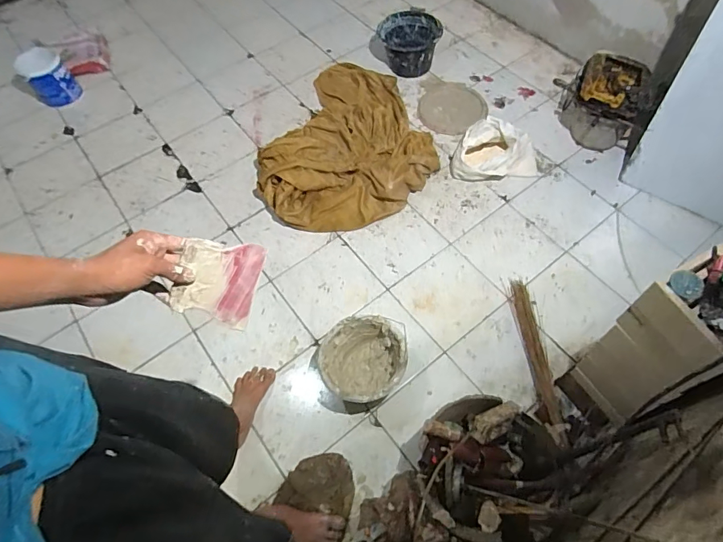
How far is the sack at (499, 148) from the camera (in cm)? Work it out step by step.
Edge pixels: (450, 161), (536, 161)
Real size ≈ 34.9 cm
Size in pixels = 536 − 450 = 86 px
Focal length ≈ 440 px
Depth = focal length × real size / size in pixels = 440 × 34.9 / 86 = 178.6 cm
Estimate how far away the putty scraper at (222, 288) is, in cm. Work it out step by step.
Edge pixels: (254, 243), (229, 325)
Real size ≈ 12.0 cm
Size in pixels = √((254 − 229)² + (325 − 243)²) = 86 px
Depth = focal length × real size / size in pixels = 440 × 12.0 / 86 = 61.4 cm
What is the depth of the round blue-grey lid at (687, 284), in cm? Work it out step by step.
Edge pixels: (671, 274), (701, 295)
Real size ≈ 7.3 cm
Size in pixels = √((701 − 671)² + (295 − 274)²) = 37 px
Depth = focal length × real size / size in pixels = 440 × 7.3 / 37 = 86.8 cm
